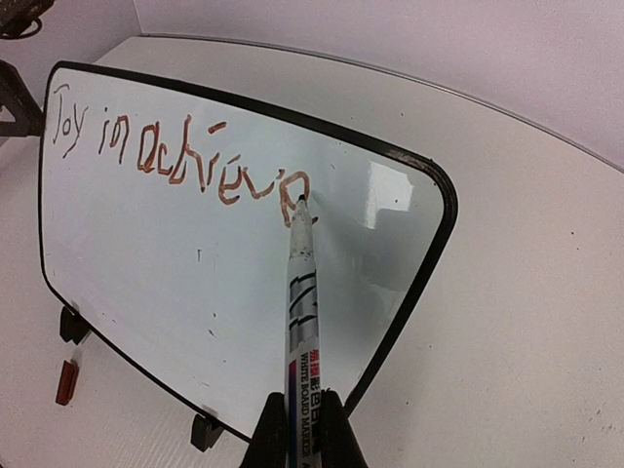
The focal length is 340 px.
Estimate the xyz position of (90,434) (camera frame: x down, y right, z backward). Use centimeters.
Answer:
(17.5, -18.9, -21.6)

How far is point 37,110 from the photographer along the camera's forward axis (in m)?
0.209

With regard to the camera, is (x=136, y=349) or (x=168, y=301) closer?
(x=168, y=301)

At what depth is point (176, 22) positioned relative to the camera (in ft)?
1.943

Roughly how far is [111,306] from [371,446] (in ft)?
0.746

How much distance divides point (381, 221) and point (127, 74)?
16.8 centimetres

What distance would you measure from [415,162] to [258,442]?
0.359 feet

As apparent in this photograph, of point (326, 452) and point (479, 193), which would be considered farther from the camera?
point (479, 193)

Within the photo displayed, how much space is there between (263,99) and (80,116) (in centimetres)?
29.2

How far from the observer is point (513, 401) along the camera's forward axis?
0.231m

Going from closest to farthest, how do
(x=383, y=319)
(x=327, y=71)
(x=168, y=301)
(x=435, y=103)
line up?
(x=383, y=319)
(x=168, y=301)
(x=435, y=103)
(x=327, y=71)

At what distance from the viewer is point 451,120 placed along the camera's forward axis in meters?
0.420

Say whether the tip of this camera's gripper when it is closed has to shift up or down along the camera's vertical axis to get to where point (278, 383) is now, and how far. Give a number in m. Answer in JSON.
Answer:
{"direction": "down", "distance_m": 0.034}

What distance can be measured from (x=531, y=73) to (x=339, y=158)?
482mm

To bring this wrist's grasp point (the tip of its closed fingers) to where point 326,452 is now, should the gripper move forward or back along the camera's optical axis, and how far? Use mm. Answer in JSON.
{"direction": "back", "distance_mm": 31}

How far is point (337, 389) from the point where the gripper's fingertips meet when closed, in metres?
0.079

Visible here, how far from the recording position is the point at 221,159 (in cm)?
15.5

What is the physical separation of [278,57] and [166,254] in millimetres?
450

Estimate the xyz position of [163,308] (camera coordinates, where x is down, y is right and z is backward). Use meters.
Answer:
(0.048, -0.092, -0.200)

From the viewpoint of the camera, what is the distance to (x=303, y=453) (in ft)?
0.231

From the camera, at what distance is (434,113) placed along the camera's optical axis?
0.428 metres

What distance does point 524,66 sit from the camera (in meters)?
0.399

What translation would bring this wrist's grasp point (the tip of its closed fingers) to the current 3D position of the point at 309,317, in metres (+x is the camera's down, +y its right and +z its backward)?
(-0.026, -0.001, -0.006)

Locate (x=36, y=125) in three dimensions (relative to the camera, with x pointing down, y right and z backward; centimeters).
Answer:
(-9.0, -22.3, -20.6)

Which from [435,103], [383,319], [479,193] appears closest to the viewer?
[383,319]

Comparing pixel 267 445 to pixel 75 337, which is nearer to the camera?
pixel 267 445

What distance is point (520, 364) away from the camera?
0.814 feet
